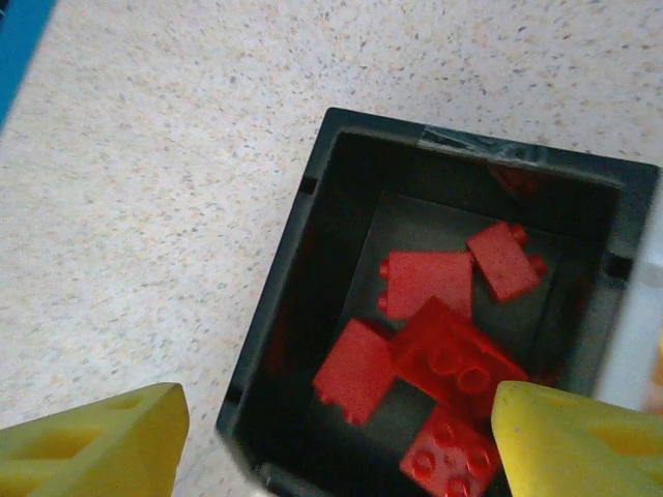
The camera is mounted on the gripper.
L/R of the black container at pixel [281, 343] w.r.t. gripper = Left.
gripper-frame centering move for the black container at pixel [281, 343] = Left: 2.4 centimetres and down: 4.0 centimetres.
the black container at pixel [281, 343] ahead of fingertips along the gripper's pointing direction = 7.1 centimetres.
